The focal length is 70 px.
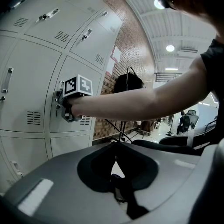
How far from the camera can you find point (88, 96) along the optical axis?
0.582 ft

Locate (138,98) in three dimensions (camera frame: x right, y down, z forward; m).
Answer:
(0.059, -0.030, 0.137)

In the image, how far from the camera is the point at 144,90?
0.142m

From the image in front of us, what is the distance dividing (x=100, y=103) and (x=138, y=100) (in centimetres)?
9.1

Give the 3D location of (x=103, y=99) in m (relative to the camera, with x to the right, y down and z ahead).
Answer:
(-0.020, -0.032, 0.162)

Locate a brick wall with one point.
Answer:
[129,31]

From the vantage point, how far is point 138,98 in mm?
138

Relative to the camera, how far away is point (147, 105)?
132 millimetres

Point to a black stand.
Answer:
(129, 83)

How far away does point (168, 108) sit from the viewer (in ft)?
0.385

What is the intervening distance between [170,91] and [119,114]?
128 mm

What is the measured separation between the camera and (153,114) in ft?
0.443

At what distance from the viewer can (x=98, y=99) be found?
0.537ft

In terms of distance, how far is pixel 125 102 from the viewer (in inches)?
5.74

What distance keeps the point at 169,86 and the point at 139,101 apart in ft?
0.266

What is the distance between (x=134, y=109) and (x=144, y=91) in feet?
0.166
